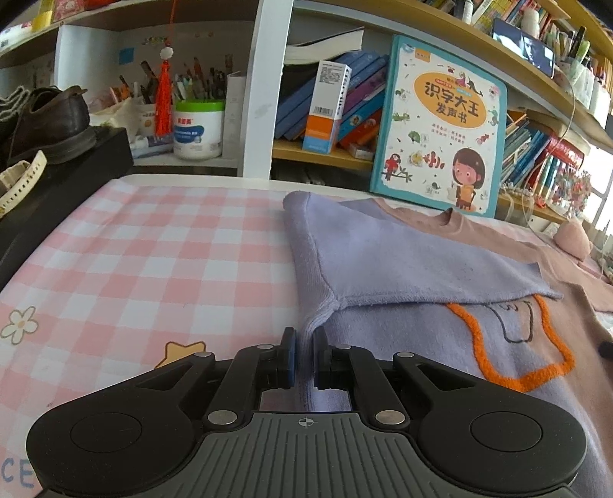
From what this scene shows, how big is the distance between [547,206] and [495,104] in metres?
0.372

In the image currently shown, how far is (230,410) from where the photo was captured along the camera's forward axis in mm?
60

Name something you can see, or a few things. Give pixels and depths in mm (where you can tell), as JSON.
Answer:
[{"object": "pink checked cloth", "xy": [153, 260], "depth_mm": 210}, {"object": "brown shoe", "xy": [50, 123]}]

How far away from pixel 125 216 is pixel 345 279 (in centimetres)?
24.0

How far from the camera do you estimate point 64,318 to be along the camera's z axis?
142mm

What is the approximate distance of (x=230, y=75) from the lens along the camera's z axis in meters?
0.366

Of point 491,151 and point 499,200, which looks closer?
point 491,151

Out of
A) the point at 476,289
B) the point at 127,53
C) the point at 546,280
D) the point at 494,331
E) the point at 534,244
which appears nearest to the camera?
the point at 494,331

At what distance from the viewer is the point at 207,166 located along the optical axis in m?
0.437

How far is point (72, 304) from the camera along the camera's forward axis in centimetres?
15.3

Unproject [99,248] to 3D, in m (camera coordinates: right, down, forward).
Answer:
(-0.188, -0.014, 0.209)

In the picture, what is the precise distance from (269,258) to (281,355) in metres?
0.150

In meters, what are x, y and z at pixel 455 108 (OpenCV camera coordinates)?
(0.245, -0.258, 0.378)

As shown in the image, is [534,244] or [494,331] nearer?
[494,331]

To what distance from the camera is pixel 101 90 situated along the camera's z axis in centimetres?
42.8

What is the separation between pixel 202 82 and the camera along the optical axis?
0.478 meters

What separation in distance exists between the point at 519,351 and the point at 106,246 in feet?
1.197

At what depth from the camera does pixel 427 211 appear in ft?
1.290
